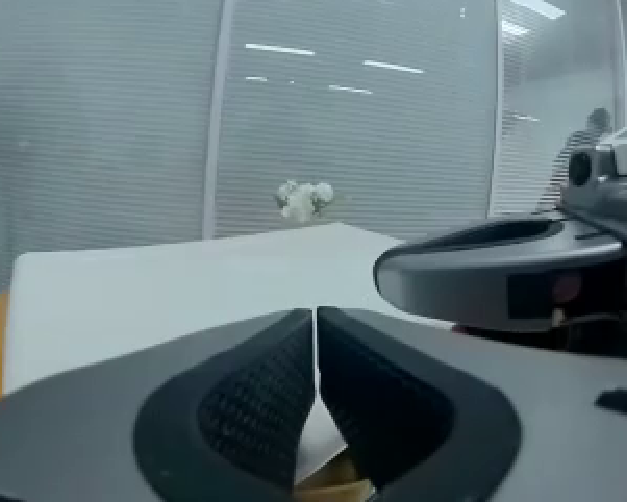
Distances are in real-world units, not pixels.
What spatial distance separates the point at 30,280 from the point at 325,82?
950 millimetres

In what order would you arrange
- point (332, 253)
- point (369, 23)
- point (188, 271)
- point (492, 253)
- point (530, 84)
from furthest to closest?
point (530, 84) > point (369, 23) > point (332, 253) > point (188, 271) > point (492, 253)

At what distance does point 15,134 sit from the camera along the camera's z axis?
777 millimetres

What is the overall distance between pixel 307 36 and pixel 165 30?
18.53 inches

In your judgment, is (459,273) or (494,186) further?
(494,186)

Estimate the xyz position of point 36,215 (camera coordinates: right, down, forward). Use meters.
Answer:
(-0.953, -0.055, 0.887)

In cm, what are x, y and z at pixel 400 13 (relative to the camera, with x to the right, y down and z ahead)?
(32.6, -81.7, 87.1)

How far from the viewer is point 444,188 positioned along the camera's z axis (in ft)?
3.657

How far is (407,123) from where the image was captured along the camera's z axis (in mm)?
1007

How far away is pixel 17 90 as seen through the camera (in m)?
0.726

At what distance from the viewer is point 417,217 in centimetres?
112.7

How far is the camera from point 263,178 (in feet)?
3.192

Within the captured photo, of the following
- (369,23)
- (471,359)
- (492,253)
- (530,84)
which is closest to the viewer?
(471,359)

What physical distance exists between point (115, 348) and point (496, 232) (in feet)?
0.706

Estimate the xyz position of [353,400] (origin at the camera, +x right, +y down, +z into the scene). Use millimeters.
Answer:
(12, 47, 99)

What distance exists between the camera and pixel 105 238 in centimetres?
95.8

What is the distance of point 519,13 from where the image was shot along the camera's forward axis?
956mm

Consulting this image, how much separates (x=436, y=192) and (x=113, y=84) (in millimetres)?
1185

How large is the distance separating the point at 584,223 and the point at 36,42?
1365mm

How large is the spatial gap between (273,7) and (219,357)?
42.11 inches

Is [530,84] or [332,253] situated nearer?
[332,253]

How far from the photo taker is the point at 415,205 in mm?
1110
